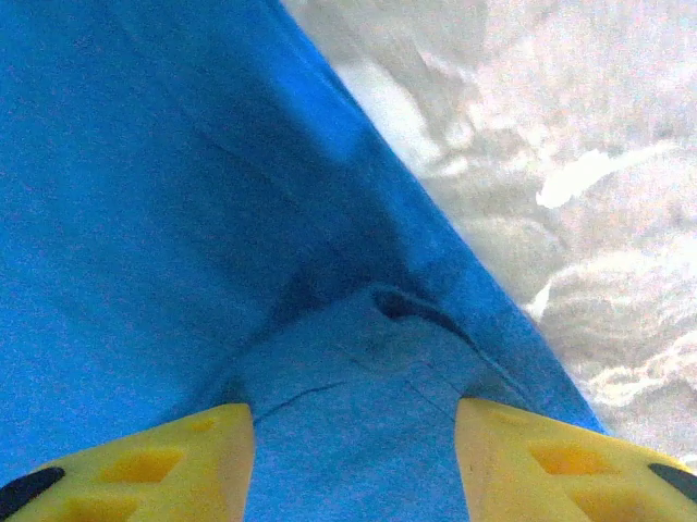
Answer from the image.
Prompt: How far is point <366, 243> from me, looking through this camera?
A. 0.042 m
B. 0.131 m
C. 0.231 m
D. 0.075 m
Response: D

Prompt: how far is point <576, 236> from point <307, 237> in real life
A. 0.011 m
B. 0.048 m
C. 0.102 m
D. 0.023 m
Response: B

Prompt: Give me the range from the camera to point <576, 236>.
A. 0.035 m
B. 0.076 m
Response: B

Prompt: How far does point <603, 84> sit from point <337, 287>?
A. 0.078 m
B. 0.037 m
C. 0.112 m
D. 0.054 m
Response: D

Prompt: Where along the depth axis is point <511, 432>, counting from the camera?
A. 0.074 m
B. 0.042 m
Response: A

